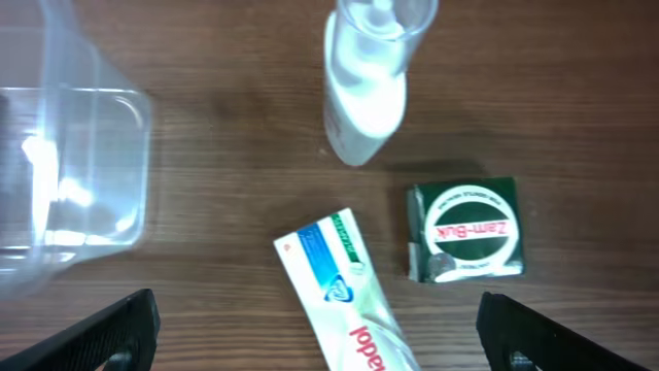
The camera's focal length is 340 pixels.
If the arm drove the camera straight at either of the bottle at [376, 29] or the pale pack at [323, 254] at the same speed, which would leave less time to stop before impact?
The bottle
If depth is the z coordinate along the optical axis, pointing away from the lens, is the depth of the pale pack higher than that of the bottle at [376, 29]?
Yes
